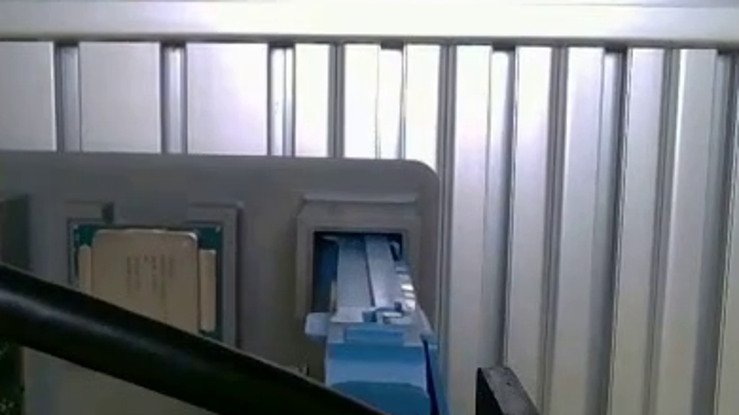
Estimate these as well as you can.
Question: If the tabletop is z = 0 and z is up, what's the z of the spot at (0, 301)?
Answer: 20.6 centimetres

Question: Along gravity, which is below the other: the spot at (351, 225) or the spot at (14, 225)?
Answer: the spot at (14, 225)

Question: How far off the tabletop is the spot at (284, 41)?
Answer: 0.0 centimetres

